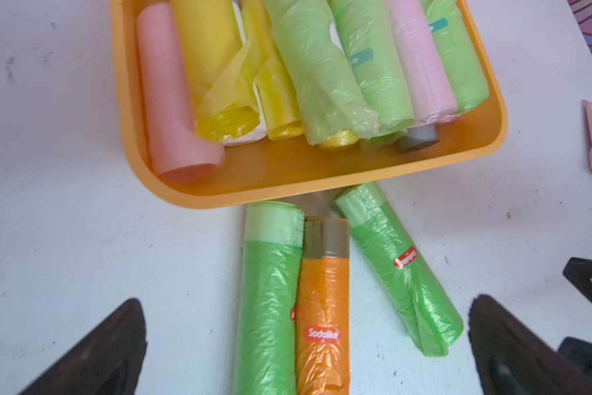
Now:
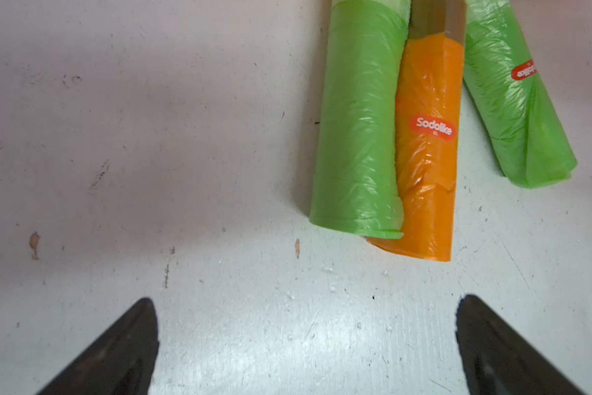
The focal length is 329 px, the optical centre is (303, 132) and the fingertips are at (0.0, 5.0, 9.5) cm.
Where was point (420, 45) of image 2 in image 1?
[310, 263]
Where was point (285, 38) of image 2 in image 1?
[212, 265]
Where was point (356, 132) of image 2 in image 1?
[255, 356]
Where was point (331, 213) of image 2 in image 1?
out of view
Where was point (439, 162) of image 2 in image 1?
[329, 365]
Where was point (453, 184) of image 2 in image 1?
[347, 377]
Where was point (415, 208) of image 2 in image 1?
out of view
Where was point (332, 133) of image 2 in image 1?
[242, 353]
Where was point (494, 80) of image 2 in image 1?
[384, 266]
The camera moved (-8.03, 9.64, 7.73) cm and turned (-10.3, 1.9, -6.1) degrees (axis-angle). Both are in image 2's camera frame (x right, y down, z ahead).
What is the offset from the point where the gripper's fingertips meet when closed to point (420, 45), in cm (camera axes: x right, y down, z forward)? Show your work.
In image 1: (310, 263)
Lens distortion: small, but non-square pixels can throw off triangulation
Estimated depth ≈ 19.2 cm
Right of the camera ≈ 6.9 cm
Down from the camera ≈ -4.7 cm
From the fingertips = (right, down, depth) − fingertips = (6.9, -4.7, 19.2) − (0.0, 5.0, 9.5) = (6.9, -9.7, 9.7) cm
Between the fingers? no
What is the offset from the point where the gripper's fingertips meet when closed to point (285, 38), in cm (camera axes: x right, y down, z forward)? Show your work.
In image 1: (212, 265)
Lens distortion: small, but non-square pixels can throw off triangulation
Estimated depth ≈ 19.9 cm
Right of the camera ≈ -1.1 cm
Down from the camera ≈ -5.3 cm
From the fingertips = (right, down, depth) − fingertips = (-1.1, -5.3, 19.9) − (0.0, 5.0, 9.5) = (-1.1, -10.3, 10.4) cm
Between the fingers? no
